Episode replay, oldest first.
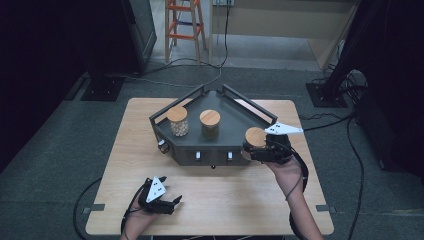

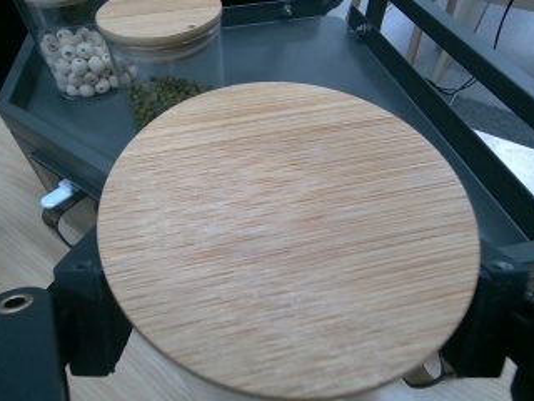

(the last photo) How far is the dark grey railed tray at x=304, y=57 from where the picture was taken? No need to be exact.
31 cm

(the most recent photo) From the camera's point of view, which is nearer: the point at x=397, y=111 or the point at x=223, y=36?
The point at x=397, y=111

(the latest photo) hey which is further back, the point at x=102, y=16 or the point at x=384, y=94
The point at x=384, y=94

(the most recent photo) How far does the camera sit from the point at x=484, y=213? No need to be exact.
20 cm

